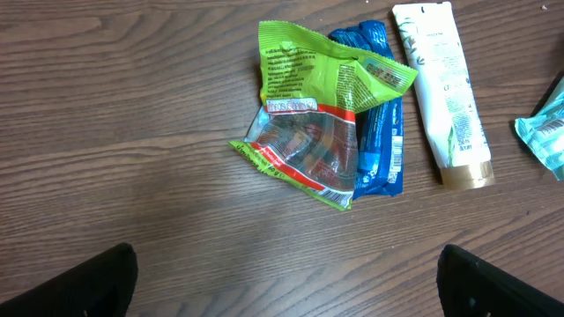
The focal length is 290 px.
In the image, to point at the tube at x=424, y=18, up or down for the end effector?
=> up
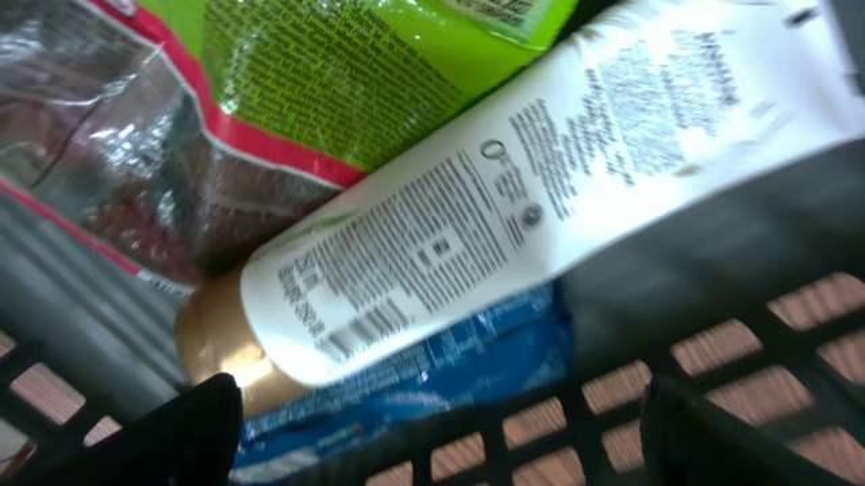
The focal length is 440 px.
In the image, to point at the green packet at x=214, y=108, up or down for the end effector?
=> up
